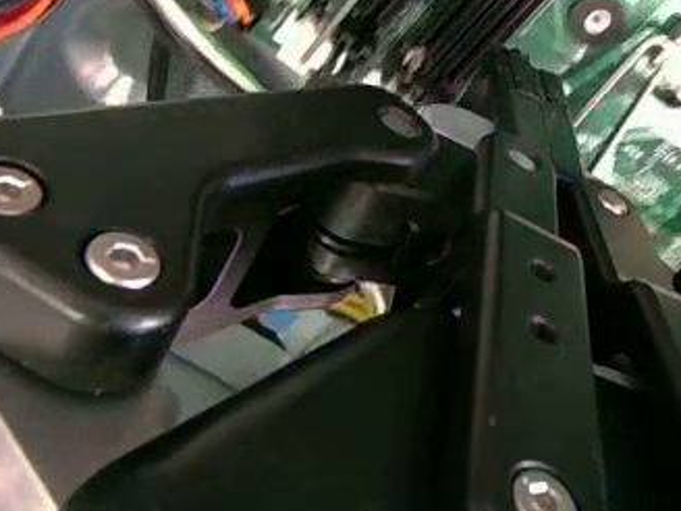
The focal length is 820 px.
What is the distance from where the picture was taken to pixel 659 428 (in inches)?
3.31

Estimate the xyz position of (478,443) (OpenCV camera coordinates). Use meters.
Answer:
(0.011, 0.015, 0.068)

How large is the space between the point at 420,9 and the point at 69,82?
90mm

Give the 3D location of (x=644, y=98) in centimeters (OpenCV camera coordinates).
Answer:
(6.3, -3.2, 16.1)

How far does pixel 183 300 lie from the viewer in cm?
7.6

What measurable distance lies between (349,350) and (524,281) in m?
0.021

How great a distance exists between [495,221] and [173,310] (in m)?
0.040

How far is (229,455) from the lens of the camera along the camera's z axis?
6.7cm

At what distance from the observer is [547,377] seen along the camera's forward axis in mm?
77

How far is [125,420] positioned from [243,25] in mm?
107

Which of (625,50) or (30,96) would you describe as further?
(30,96)

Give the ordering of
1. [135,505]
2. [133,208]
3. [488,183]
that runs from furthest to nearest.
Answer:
[488,183], [133,208], [135,505]

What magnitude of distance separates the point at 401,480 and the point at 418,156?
5.0cm

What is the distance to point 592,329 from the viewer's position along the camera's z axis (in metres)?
0.106

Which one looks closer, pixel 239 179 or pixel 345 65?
pixel 239 179

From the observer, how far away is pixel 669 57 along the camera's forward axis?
0.160m

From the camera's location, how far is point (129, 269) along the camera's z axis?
75mm

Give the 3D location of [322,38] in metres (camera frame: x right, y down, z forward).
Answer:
(-0.003, -0.038, 0.141)

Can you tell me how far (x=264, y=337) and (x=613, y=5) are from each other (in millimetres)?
139

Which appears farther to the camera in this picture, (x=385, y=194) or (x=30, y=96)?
(x=30, y=96)

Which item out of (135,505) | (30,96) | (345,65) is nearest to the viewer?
(135,505)

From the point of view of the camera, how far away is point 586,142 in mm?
178

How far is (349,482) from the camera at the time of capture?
6.9 cm
